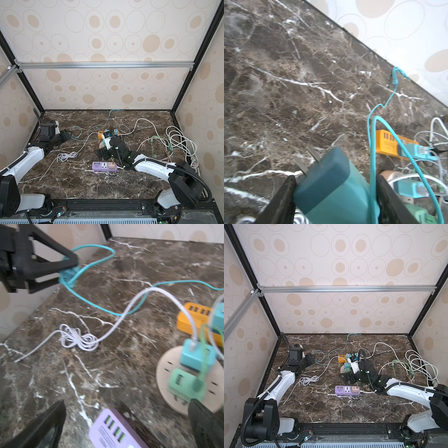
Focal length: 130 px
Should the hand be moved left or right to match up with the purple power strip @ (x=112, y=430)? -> Left.
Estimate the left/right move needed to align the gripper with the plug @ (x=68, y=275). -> 9.4 cm to the left.
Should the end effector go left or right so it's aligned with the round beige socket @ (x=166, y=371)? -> Right.
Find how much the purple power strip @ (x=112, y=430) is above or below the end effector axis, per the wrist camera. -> 12.0 cm down.
